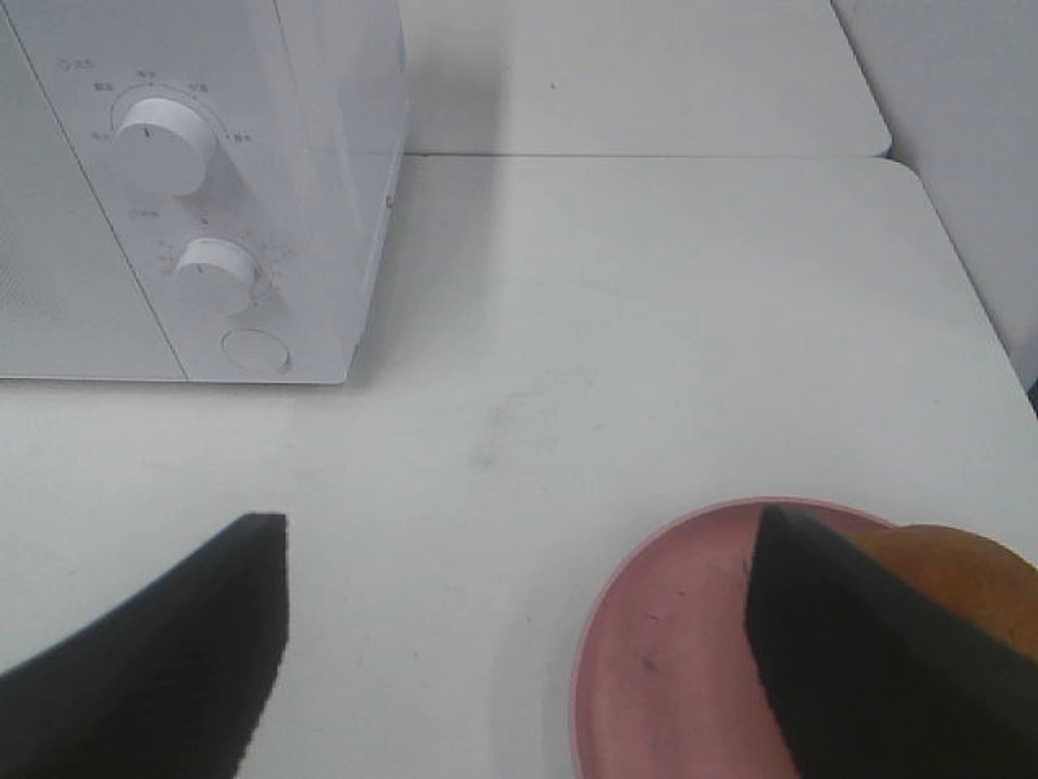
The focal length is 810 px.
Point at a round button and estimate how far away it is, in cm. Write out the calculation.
Pixel: (164, 142)
Opposite edges: (148, 191), (178, 103)
Size in pixels = √((178 - 148)² + (191 - 103)²) = 93 px
Actual size ≈ 4.0 cm
Distance = focal length × actual size / size in pixels = 810 × 4.0 / 93 = 34.8 cm
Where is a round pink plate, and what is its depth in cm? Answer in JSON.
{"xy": [669, 701], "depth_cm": 36.1}
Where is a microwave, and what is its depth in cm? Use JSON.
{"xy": [200, 150], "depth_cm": 33.3}
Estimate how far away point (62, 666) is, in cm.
7.6
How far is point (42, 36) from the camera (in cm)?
31.4
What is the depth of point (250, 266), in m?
0.391
